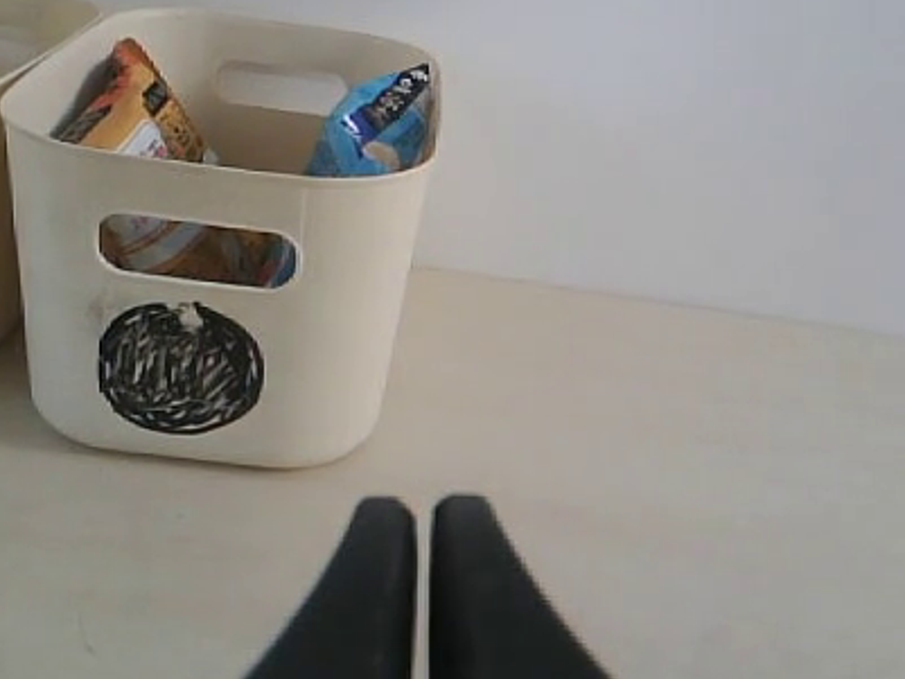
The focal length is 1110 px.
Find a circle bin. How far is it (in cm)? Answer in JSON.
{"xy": [285, 366], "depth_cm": 45.6}
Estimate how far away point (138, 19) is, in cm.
60.7
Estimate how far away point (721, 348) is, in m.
0.656
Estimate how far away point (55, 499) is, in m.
0.451
